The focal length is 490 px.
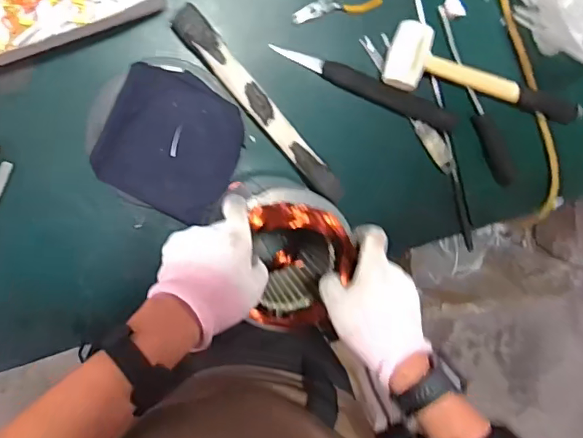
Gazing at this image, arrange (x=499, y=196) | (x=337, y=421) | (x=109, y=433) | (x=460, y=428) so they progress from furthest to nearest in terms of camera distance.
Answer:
1. (x=499, y=196)
2. (x=337, y=421)
3. (x=460, y=428)
4. (x=109, y=433)

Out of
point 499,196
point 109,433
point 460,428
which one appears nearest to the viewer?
point 109,433

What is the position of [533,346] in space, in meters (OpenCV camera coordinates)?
(0.704, 0.363, 1.755)

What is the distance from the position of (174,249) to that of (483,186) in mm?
462

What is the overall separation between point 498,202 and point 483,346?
1.088 meters

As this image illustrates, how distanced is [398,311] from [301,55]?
35.3 centimetres

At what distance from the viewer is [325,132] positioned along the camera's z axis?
71.2 cm

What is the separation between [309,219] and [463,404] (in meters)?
0.201

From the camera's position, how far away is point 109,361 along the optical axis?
402 millimetres

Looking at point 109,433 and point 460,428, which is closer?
point 109,433

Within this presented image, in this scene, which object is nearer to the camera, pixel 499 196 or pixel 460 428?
pixel 460 428

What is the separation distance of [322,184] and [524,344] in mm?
1332

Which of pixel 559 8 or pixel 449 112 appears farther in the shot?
pixel 449 112

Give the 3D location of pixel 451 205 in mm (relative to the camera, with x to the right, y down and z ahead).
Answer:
(212, -26, 746)

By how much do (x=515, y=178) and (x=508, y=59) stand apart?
6.42 inches

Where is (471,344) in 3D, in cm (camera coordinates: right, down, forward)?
(51.5, 35.6, 170.2)

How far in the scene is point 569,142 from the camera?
75.2 centimetres

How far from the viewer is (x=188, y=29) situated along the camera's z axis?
1.902 feet

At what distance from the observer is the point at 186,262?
18.26 inches

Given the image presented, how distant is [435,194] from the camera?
74.3 centimetres

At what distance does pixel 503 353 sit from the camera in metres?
1.754

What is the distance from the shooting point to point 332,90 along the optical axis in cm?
68.5

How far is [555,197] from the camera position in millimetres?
763
